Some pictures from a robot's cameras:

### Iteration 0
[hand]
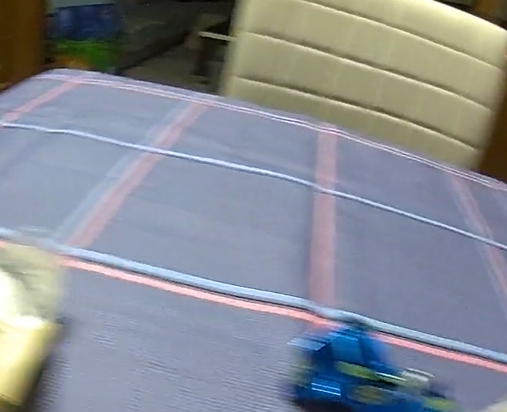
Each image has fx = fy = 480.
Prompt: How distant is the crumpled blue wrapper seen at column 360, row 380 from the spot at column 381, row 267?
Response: roughly 14.8cm


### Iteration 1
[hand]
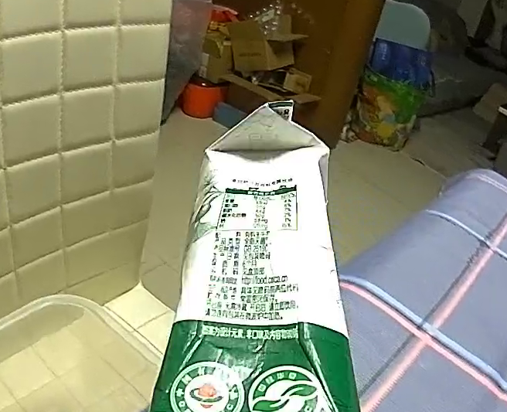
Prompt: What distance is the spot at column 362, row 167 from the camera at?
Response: roughly 233.8cm

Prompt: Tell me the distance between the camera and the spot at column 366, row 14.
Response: roughly 206.4cm

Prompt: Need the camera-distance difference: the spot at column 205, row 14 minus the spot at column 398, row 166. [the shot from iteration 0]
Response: roughly 394.1cm


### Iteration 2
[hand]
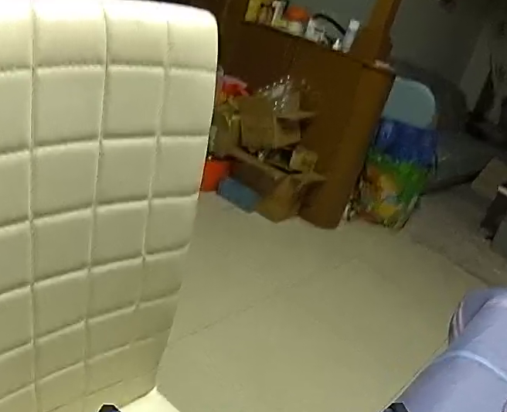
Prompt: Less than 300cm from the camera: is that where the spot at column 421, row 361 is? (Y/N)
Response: Y

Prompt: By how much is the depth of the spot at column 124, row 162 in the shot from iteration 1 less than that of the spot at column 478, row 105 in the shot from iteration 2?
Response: 482.0cm

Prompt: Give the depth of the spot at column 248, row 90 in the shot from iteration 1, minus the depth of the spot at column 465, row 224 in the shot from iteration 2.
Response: -95.7cm

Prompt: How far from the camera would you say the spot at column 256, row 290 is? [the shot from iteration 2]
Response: roughly 175.7cm

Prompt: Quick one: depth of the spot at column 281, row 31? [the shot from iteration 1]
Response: roughly 215.5cm

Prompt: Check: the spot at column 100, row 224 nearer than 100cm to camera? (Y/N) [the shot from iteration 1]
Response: Y

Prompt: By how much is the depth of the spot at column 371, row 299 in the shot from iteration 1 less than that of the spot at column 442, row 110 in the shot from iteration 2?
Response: 425.5cm

